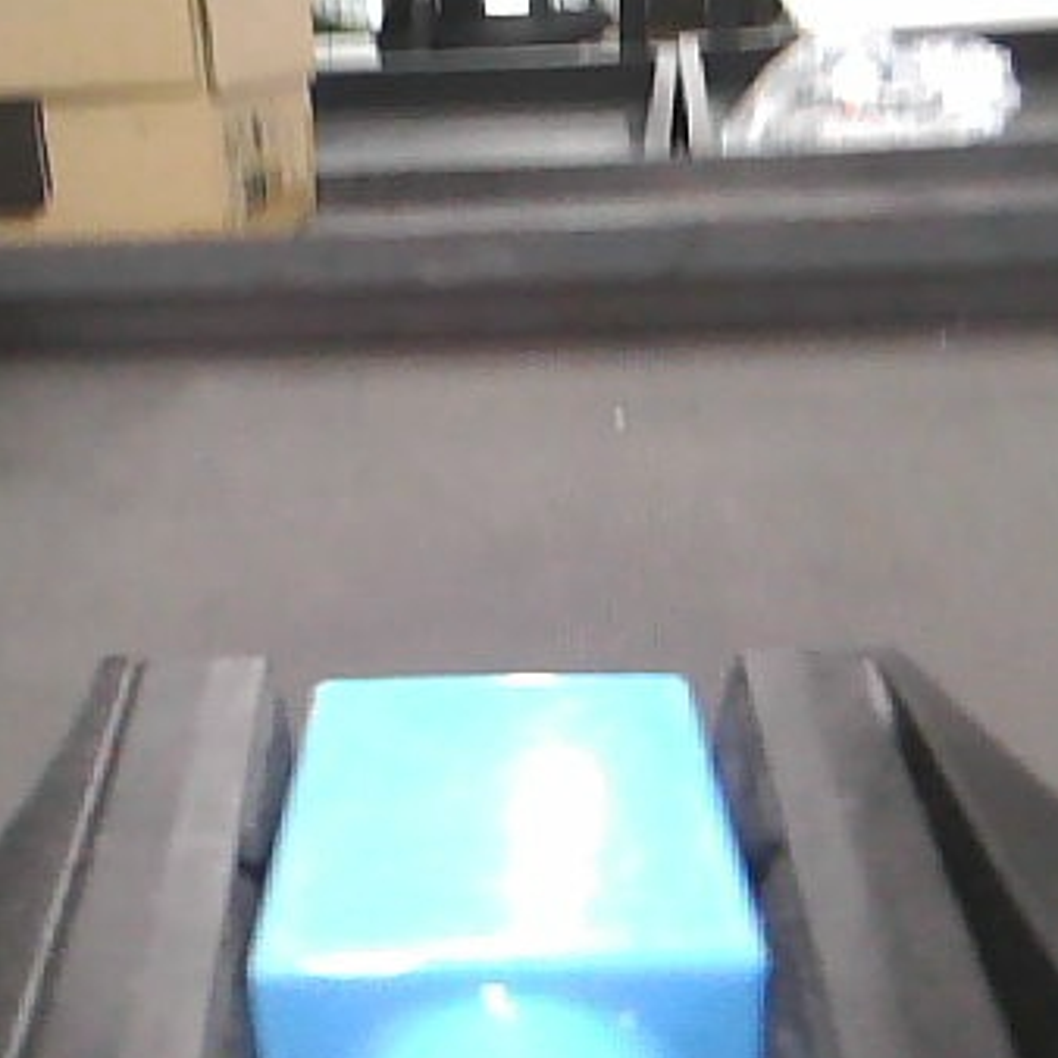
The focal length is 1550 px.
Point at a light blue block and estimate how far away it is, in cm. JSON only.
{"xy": [511, 871], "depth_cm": 8.9}
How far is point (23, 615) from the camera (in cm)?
68.8
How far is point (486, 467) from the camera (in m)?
0.787
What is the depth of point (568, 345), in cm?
92.1
